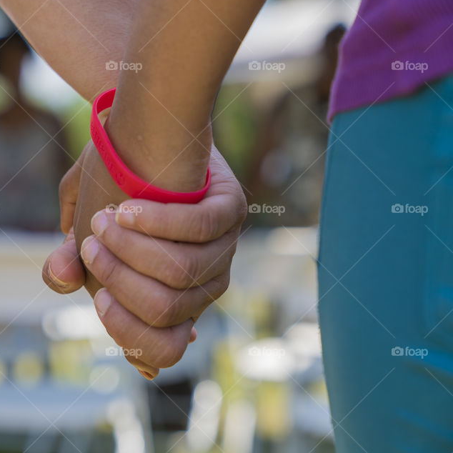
the rubber bracelet_width - 0.4 inches
the rubber bracelet actual length - 2.6 inches
